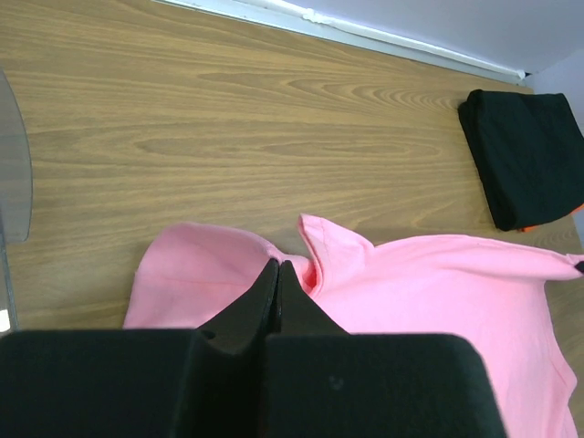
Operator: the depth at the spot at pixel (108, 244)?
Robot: Roughly 25.9 centimetres from the viewpoint.
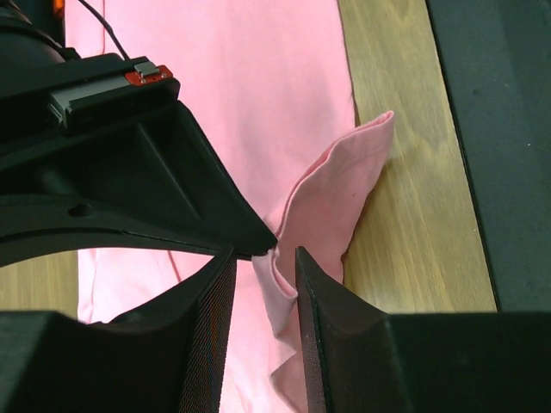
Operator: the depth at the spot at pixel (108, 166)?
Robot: Roughly 14.0 centimetres from the viewpoint.
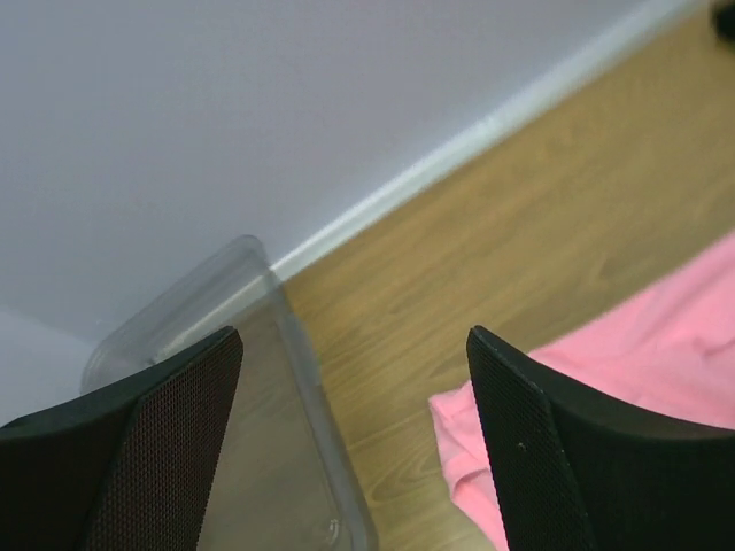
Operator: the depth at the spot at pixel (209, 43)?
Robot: Roughly 42.7 centimetres from the viewpoint.
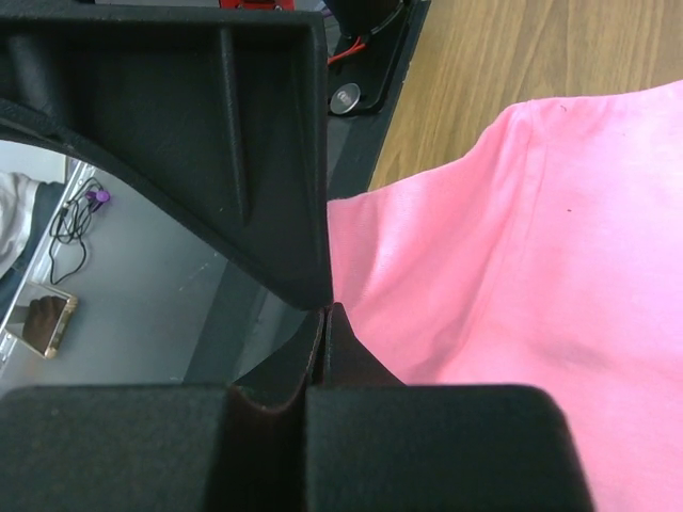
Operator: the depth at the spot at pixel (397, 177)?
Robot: Roughly 30.9 centimetres from the viewpoint.
